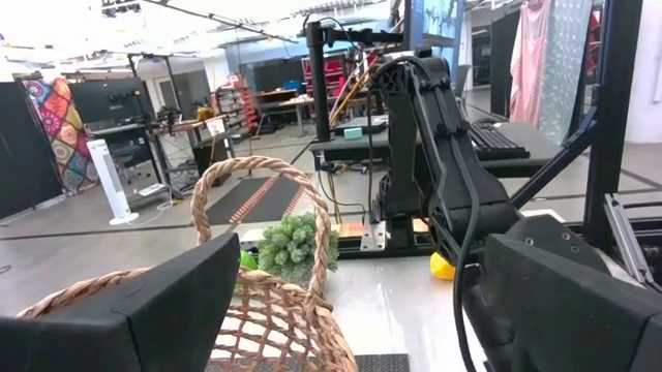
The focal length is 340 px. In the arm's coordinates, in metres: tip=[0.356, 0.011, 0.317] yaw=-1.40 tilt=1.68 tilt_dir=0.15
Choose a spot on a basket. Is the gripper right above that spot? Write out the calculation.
Basket: pixel (274, 323)
Spot straight below the gripper: below the picture
Offset right in the picture ≈ -0.095 m
Offset up in the picture ≈ 0.211 m
Picture right, in the arm's axes = (cos(yaw), sin(yaw)) = (cos(-1.40), sin(-1.40)) = (0.170, -0.985)
Picture up, in the arm's axes = (-sin(yaw), cos(yaw)) = (0.985, 0.170)
Move = offset right × picture right + offset up × picture up = -0.095 × (0.170, -0.985) + 0.211 × (0.985, 0.170) = (0.192, 0.129) m
New position = tip + move = (0.356, 0.011) + (0.192, 0.129) = (0.548, 0.140) m
Distance to move = √(0.192² + 0.129²) = 0.231 m
Lined up (within 0.02 m)? 0.231 ≥ 0.02, so no
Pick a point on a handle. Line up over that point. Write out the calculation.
Handle: pixel (249, 163)
Spot straight below the gripper: below the picture
Offset right in the picture ≈ -0.080 m
Offset up in the picture ≈ 0.176 m
Picture right, in the arm's axes = (cos(yaw), sin(yaw)) = (cos(-1.40), sin(-1.40)) = (0.170, -0.985)
Picture up, in the arm's axes = (-sin(yaw), cos(yaw)) = (0.985, 0.170)
Move = offset right × picture right + offset up × picture up = -0.080 × (0.170, -0.985) + 0.176 × (0.985, 0.170) = (0.160, 0.109) m
New position = tip + move = (0.356, 0.011) + (0.160, 0.109) = (0.516, 0.120) m
Distance to move = √(0.160² + 0.109²) = 0.194 m
Lined up before the move (within 0.02 m)? 0.194 ≥ 0.02, so no
